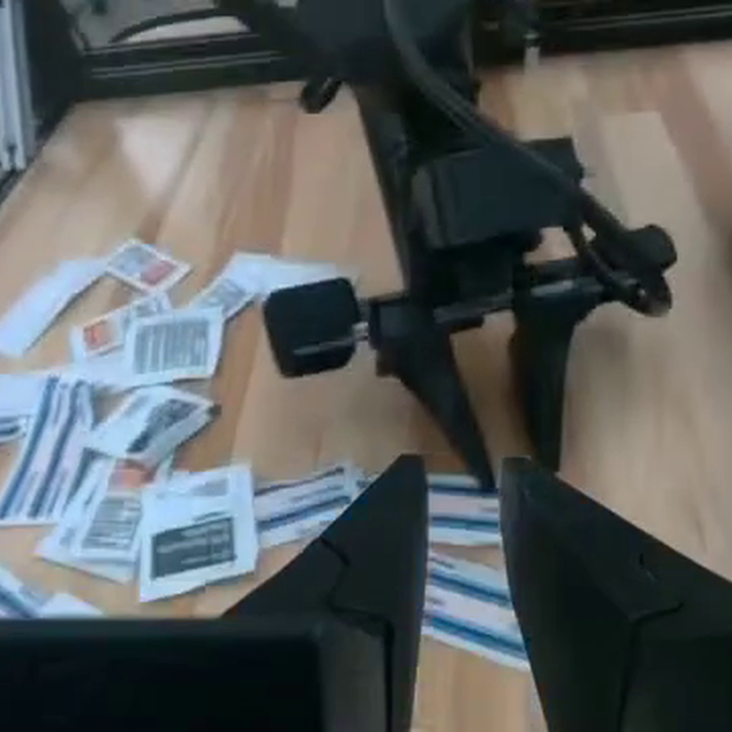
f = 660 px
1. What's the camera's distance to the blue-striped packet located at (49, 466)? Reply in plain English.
Seen from the camera, the blue-striped packet located at (49, 466) lies at a depth of 32.7 cm.
